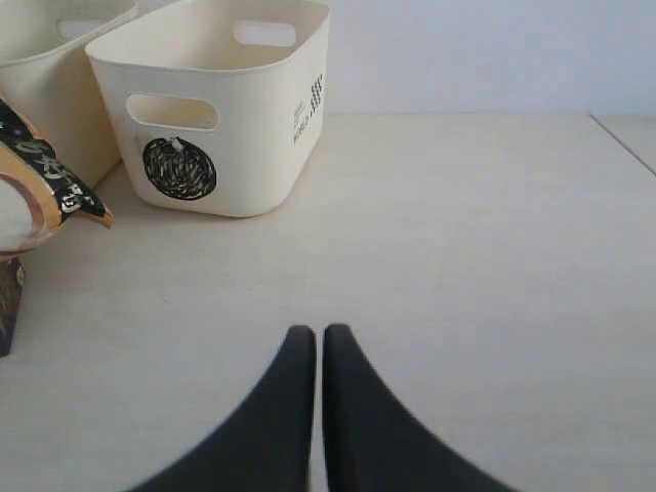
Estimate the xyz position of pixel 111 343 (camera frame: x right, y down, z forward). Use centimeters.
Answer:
(-14.7, 8.1, 34.8)

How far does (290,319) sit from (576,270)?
0.235m

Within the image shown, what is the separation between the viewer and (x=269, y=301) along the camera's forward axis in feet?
1.248

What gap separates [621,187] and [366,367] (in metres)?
0.517

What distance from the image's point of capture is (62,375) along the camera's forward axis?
327 mm

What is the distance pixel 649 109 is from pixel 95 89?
2.170 ft

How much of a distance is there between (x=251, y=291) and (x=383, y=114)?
0.365 metres

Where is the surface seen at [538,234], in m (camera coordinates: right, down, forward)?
(0.189, 0.008, 0.451)

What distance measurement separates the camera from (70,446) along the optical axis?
0.288 meters

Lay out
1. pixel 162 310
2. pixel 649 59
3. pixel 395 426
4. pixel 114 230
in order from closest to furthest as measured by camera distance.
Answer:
pixel 395 426
pixel 162 310
pixel 114 230
pixel 649 59

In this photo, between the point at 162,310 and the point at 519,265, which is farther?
the point at 519,265

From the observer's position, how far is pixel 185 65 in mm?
569

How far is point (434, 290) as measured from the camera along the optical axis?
0.391m

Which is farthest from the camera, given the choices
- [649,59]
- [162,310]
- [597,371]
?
[649,59]

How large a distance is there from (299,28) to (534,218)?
0.326m

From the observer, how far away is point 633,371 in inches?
13.00

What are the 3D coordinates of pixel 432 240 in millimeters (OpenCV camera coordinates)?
(93, 14, 443)

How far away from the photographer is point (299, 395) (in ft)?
0.278

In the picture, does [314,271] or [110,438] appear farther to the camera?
[314,271]

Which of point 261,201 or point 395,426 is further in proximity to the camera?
point 261,201

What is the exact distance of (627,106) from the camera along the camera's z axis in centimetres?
66.0

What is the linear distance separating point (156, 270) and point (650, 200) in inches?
18.28

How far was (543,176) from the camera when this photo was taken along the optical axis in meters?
0.534
